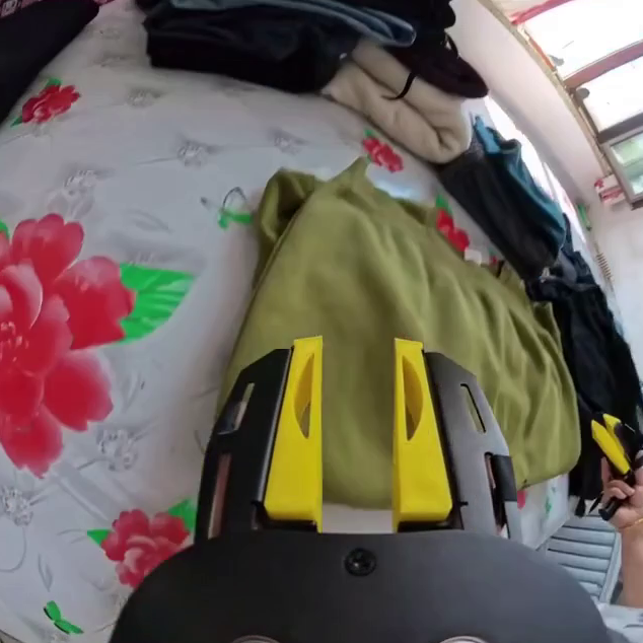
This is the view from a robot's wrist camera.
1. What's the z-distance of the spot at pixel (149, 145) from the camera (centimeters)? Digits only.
23.2
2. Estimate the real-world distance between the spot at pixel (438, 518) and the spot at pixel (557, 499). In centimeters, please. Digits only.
67.0
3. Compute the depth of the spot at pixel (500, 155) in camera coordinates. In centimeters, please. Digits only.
36.9
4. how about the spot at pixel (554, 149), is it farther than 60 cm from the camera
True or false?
True.
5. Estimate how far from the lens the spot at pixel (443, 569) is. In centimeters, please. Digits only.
3.8
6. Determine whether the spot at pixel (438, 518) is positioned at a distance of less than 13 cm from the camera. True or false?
True.
